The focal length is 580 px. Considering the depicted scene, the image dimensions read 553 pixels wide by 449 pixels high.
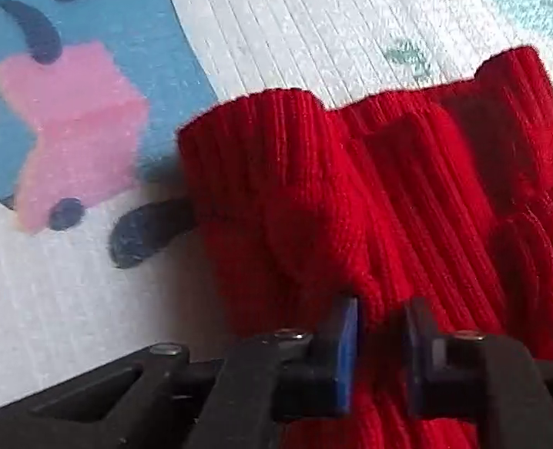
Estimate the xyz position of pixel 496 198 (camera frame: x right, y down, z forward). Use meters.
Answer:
(0.087, -0.010, 0.215)

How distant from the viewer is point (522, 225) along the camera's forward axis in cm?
20.3

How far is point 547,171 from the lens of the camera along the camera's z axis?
0.21 metres

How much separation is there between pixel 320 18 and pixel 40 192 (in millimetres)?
145

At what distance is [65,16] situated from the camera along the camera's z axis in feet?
0.75

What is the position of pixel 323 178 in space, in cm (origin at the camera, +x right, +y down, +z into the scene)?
(1.4, -1.4, 17.0)

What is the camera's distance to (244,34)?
0.24 meters

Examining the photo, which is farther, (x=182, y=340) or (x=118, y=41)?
(x=118, y=41)

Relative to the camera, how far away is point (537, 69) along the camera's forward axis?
8.77 inches

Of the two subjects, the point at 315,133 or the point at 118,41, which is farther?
the point at 118,41

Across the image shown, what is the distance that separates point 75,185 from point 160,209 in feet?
0.11

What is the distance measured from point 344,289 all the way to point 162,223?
3.24 inches

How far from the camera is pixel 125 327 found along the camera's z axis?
19.5 cm

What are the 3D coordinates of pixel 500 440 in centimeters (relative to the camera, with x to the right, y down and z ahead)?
(2.7, 2.7, 6.4)

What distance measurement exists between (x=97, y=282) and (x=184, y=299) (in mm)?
33

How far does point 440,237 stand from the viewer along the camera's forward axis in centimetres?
20.6

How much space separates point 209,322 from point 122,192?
2.27 inches

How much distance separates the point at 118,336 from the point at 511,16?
0.25 meters

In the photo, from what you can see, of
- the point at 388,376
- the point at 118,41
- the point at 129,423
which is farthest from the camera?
the point at 118,41

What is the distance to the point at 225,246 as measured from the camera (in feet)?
0.59

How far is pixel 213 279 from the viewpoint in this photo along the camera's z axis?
0.663ft

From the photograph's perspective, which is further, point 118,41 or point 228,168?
point 118,41

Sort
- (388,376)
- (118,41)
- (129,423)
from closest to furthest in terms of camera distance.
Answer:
(129,423) < (388,376) < (118,41)
